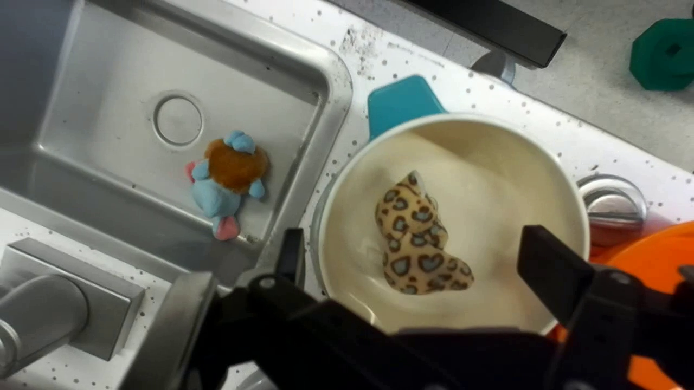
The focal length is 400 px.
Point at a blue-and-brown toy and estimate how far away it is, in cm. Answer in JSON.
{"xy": [225, 175], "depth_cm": 29.8}
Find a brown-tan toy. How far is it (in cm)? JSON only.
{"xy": [423, 271], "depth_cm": 22.3}
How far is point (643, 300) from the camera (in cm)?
11.0
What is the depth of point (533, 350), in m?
0.09
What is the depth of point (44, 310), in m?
0.26
